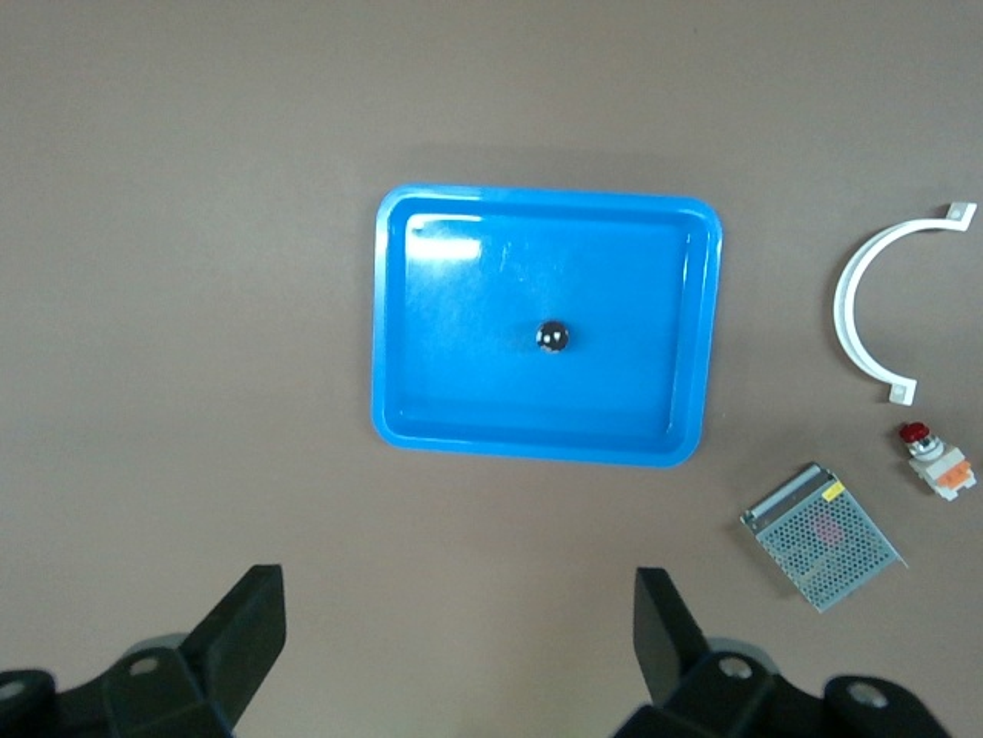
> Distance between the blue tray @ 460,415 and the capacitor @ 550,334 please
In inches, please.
about 5.5 inches
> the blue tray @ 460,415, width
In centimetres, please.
about 33.6 centimetres
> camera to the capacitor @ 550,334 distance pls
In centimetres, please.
about 57.1 centimetres
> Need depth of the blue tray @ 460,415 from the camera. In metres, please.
about 0.637 metres
